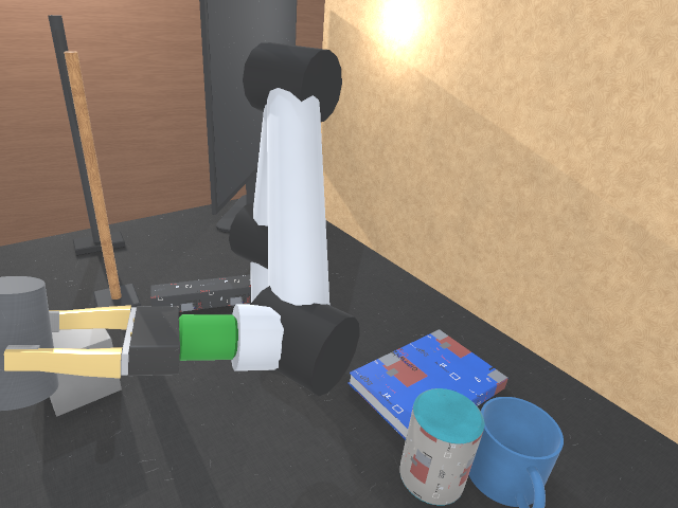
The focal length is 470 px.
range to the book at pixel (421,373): 0.68 metres
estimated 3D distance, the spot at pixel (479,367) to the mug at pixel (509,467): 0.20 metres
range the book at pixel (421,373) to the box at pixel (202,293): 0.38 metres
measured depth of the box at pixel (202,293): 0.79 metres
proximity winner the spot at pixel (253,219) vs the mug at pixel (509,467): The mug at pixel (509,467)
